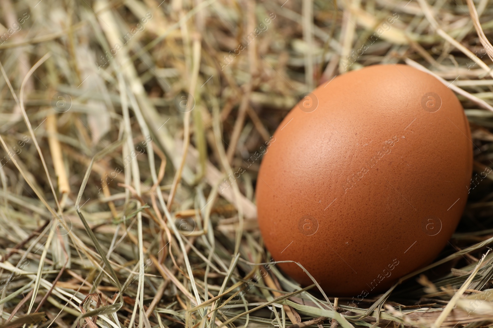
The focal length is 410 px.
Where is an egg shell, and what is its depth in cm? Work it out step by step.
Position in the image: (366, 180)
Endpoints: (295, 278), (437, 80)
Size in pixels = √((437 − 295)² + (278 − 80)²) = 244 px
Real size ≈ 5.1 cm
Depth = focal length × real size ÷ size in pixels = 410 × 5.1 ÷ 244 = 8.6 cm
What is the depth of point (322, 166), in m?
0.085
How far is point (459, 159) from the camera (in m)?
0.085
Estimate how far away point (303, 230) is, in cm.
8.7
